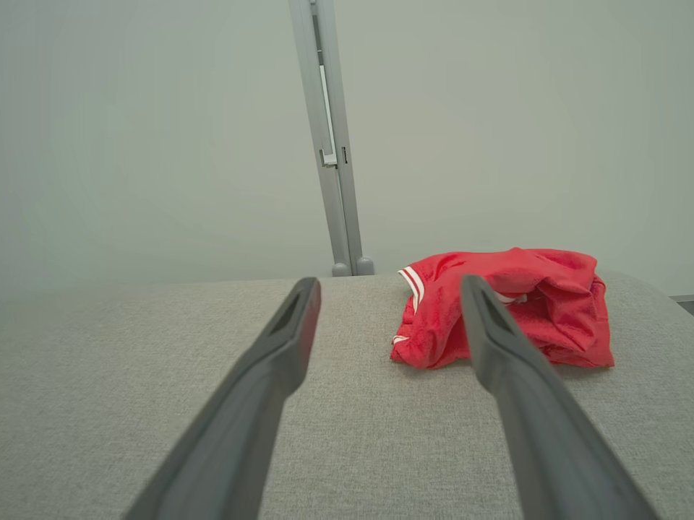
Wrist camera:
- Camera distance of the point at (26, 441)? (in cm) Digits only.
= 33.4
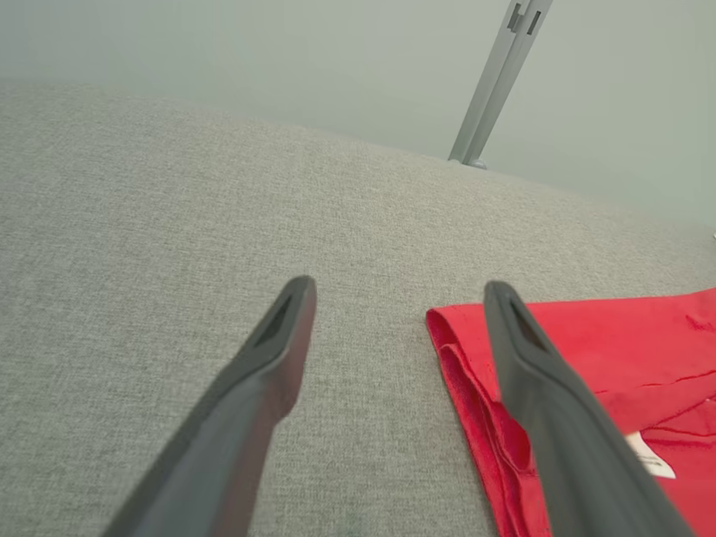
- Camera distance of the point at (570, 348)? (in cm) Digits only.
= 24.1
